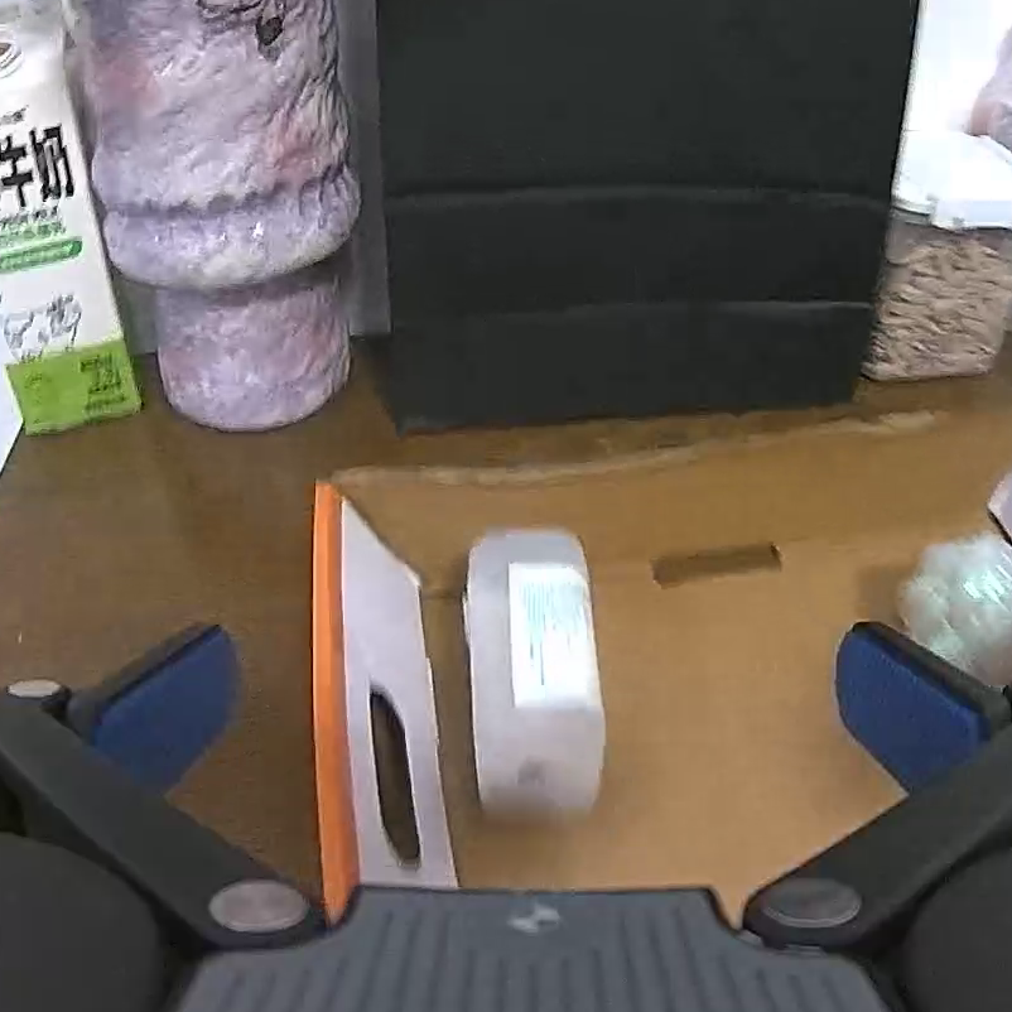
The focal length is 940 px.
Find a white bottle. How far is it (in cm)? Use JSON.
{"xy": [535, 673], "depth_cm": 28.6}
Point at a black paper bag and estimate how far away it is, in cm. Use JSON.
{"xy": [636, 99], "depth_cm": 41.7}
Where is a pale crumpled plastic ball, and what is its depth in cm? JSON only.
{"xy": [977, 603], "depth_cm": 32.7}
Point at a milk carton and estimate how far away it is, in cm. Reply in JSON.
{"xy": [37, 225], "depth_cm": 42.5}
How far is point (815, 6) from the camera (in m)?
0.39
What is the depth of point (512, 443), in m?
0.49
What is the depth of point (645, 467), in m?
0.37
